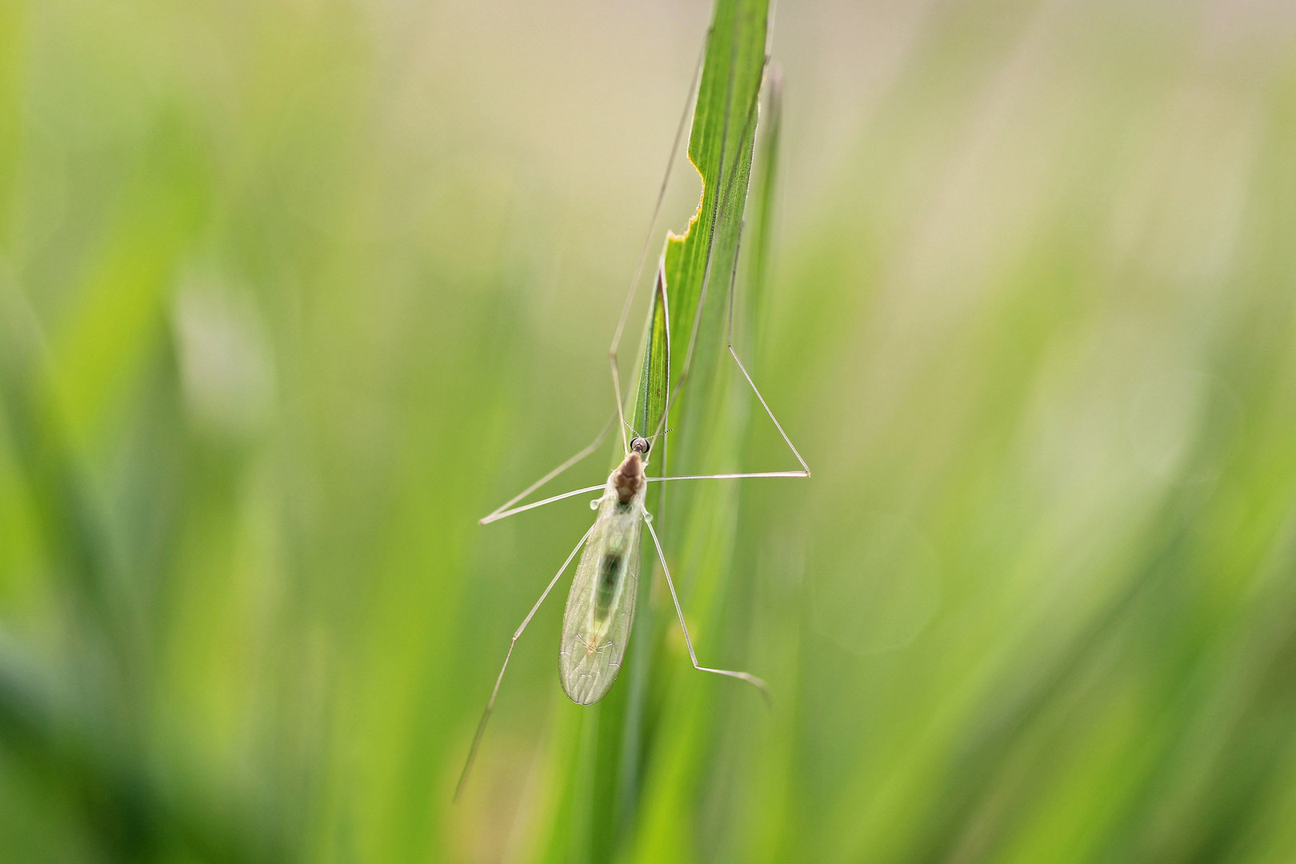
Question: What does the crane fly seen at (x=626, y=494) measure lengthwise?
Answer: about 1.7 inches

